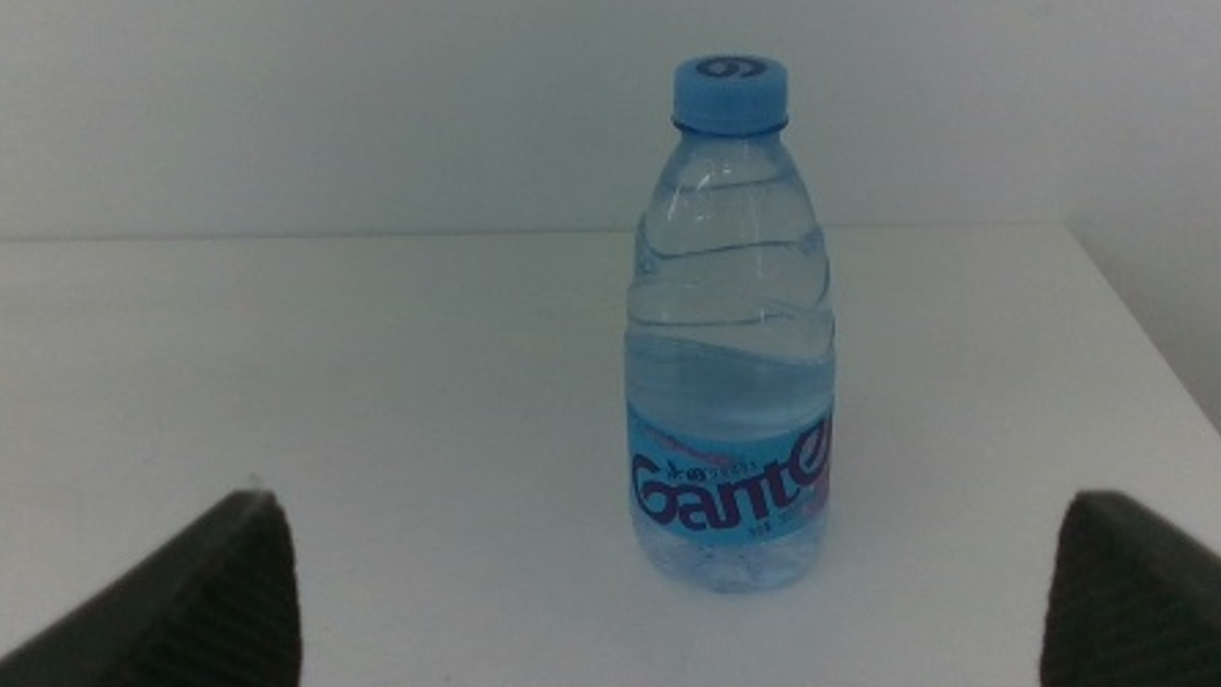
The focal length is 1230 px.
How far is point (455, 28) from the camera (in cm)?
61.3
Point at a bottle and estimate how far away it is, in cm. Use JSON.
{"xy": [726, 296], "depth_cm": 35.2}
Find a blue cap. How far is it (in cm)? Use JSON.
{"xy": [732, 88], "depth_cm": 33.5}
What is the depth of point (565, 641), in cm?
37.3
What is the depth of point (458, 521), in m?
0.43
